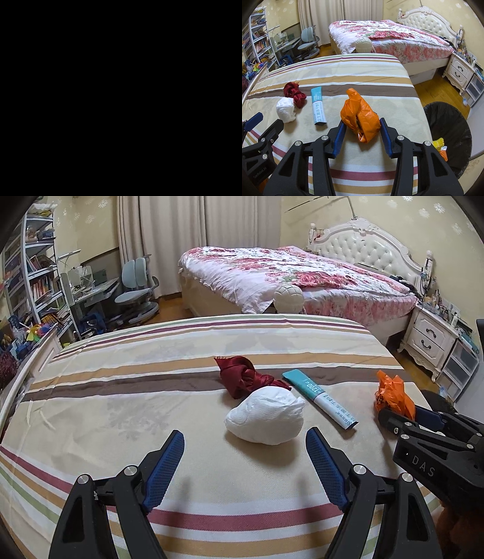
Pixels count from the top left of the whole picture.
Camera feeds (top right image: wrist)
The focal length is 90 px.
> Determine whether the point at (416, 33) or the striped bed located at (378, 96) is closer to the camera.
The striped bed located at (378, 96), I think.
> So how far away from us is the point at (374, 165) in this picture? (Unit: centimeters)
It's roughly 9.2 centimeters from the lens.
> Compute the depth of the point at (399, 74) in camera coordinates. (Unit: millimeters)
Depth: 214 millimeters.
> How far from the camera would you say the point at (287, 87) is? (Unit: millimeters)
149 millimeters, roughly.
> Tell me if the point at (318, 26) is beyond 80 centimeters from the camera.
Yes.
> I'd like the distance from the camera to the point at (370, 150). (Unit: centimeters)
Roughly 10.5 centimeters from the viewpoint.
